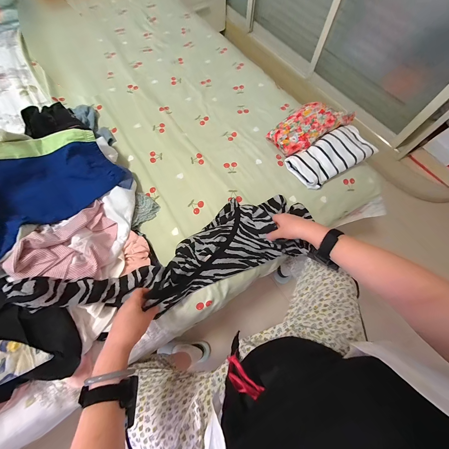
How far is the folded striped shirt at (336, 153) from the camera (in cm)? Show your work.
Endpoints: (296, 177), (361, 137)
Actual span ≈ 25.7 cm
Apparent span = √((361 - 296)² + (177 - 137)²) = 76 px
Focal length ≈ 210 px
Distance from the camera = focal length · actual span / apparent span = 210 · 25.7 / 76 = 71.0 cm
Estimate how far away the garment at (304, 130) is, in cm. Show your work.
Endpoints: (282, 154), (353, 113)
Actual span ≈ 28.9 cm
Apparent span = √((353 - 282)² + (154 - 113)²) = 82 px
Distance from the camera = focal length · actual span / apparent span = 210 · 28.9 / 82 = 74.0 cm
